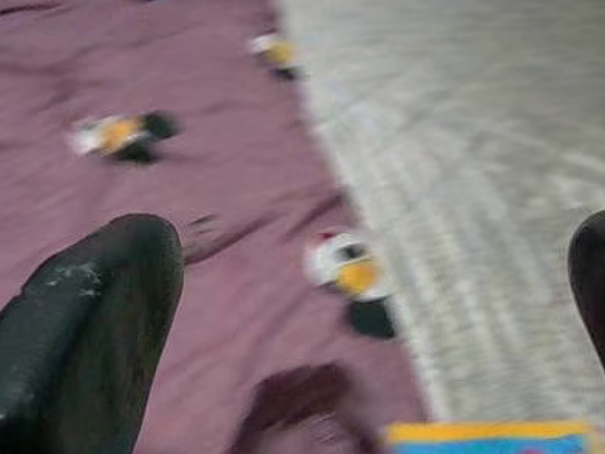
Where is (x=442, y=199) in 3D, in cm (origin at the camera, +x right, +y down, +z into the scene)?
(15.8, -3.0, 70.7)

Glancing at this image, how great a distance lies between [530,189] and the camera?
734 mm

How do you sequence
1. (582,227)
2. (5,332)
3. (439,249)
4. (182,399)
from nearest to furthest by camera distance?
1. (5,332)
2. (582,227)
3. (182,399)
4. (439,249)

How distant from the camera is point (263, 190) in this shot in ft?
2.16

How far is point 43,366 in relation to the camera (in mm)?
63

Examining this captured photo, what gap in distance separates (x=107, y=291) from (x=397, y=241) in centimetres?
58.4

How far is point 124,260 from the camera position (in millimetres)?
81

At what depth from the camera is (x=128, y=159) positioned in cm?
70.0

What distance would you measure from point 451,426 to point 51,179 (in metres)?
0.47

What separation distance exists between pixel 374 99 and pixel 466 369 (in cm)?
46.5

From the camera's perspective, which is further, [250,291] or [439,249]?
[439,249]

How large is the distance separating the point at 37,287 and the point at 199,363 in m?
0.43

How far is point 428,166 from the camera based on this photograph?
0.76 metres

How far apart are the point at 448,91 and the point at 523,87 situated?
12.7 cm

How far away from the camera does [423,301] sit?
582 millimetres

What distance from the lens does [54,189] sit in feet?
2.17

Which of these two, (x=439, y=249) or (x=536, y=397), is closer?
(x=536, y=397)

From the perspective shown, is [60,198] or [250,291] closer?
[250,291]

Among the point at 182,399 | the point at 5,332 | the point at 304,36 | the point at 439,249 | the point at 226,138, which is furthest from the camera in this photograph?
the point at 304,36

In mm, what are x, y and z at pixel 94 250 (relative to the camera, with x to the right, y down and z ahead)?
(-26, 3, 81)

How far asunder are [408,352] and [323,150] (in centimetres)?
31.9

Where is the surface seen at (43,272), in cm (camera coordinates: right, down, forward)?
(-3.1, 0.5, 7.7)

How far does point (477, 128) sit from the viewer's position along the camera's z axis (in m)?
0.83
